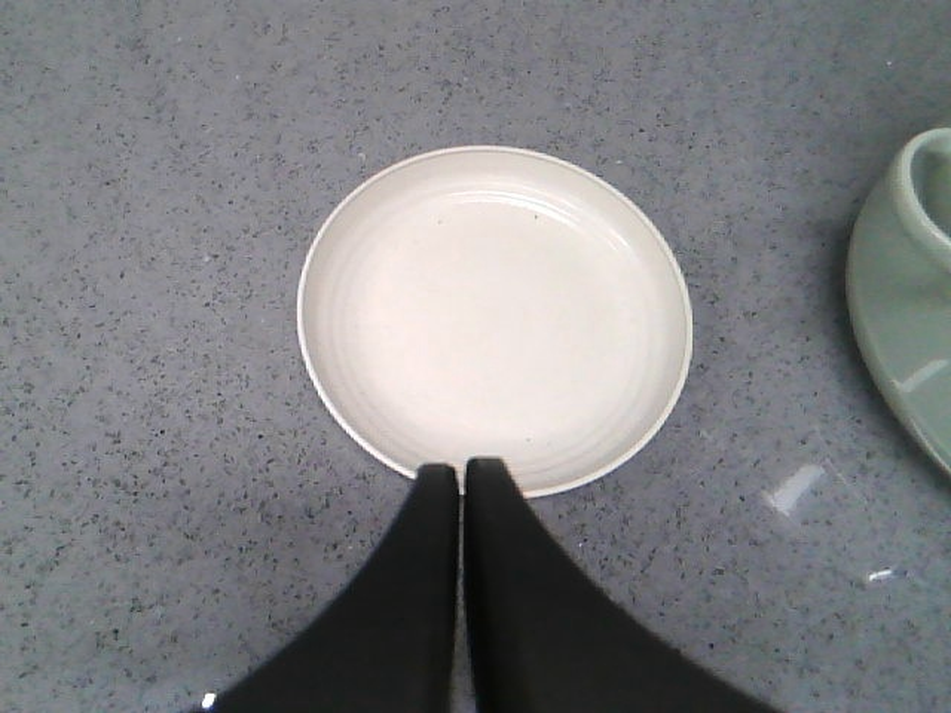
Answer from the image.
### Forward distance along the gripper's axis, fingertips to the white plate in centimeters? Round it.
26

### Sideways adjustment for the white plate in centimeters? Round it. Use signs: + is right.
+2

